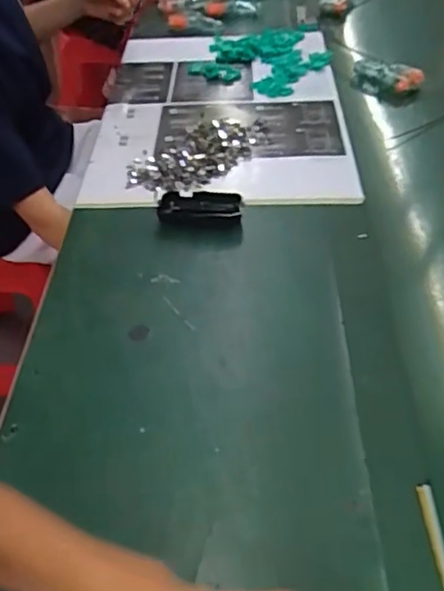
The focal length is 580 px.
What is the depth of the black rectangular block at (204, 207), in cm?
77.9
